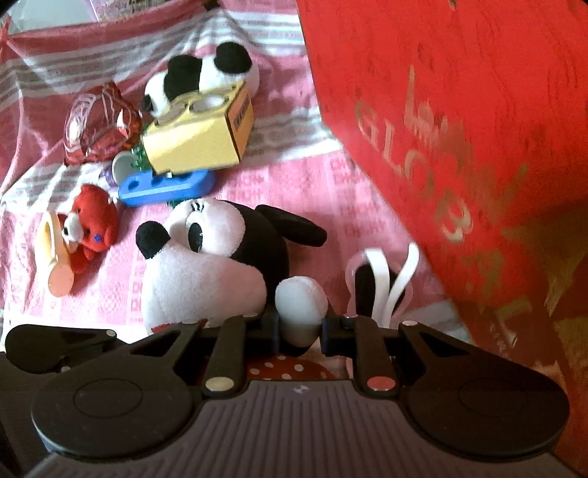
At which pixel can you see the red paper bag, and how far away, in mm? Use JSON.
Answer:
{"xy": [459, 121], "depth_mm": 102}

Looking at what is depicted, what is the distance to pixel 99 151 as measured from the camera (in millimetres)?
301

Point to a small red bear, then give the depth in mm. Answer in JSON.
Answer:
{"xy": [92, 224], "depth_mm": 260}

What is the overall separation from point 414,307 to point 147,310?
0.185 m

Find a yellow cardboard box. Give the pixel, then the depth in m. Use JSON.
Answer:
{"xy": [198, 139], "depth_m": 0.237}

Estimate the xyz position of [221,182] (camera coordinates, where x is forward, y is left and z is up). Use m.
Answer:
(0.290, 0.088, 0.058)

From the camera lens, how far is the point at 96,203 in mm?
262

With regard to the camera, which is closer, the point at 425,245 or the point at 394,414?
the point at 394,414

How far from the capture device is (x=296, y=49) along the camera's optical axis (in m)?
0.390

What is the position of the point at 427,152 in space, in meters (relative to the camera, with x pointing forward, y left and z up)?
(0.140, -0.072, 0.047)

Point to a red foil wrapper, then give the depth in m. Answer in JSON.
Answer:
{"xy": [99, 124], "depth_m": 0.285}

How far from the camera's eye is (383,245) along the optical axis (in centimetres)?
22.7

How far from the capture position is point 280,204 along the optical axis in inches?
10.42

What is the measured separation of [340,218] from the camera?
0.246 metres

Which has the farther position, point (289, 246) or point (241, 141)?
point (241, 141)

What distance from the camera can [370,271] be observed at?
0.193 m

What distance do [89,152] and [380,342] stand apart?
42.2 cm

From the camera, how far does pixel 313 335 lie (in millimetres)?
109

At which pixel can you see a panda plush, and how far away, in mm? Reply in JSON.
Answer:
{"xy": [205, 74], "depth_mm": 299}

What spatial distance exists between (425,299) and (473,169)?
0.121 meters

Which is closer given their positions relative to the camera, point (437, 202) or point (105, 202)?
point (437, 202)

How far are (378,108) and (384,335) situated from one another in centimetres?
14.9
